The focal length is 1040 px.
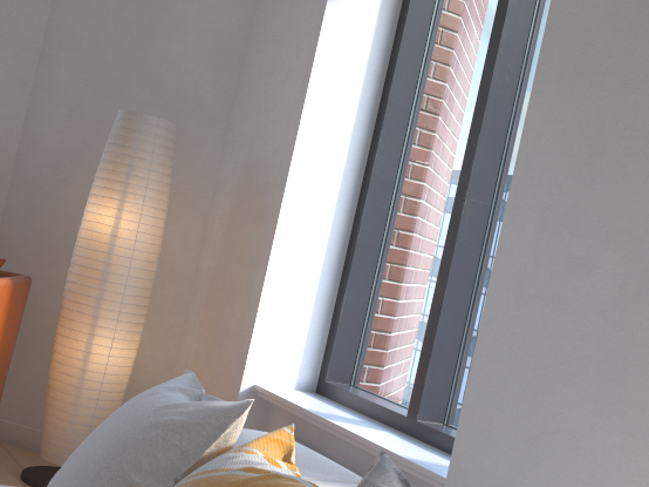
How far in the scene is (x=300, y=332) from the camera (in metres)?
4.14

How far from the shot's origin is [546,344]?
2.69m

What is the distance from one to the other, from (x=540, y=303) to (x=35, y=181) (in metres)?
2.85

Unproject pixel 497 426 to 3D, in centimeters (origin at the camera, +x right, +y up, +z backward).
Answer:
(46, -49, -279)

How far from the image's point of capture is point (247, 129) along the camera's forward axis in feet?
14.5

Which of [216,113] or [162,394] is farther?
[216,113]

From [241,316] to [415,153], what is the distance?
951mm

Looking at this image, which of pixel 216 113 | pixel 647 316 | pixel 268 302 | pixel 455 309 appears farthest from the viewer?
pixel 216 113

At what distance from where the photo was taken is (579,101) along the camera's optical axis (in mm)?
2762

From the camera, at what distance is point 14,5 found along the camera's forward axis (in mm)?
4758

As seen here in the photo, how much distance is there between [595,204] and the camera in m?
2.64

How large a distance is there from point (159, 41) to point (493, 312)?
245 cm

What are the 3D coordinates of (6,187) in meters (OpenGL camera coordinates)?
(-1.48, 0.26, -4.83)

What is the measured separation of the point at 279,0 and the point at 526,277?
2096 mm

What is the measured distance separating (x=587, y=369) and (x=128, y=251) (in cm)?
215

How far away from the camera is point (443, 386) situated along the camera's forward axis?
12.1 ft

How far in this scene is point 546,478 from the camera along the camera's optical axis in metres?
2.61

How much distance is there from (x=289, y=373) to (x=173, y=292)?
77cm

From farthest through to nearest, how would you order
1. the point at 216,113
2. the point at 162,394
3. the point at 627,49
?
the point at 216,113 → the point at 627,49 → the point at 162,394

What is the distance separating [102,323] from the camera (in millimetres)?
4125

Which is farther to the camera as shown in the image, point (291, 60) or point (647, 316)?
point (291, 60)

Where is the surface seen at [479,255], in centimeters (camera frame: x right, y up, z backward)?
(55, -4, -369)
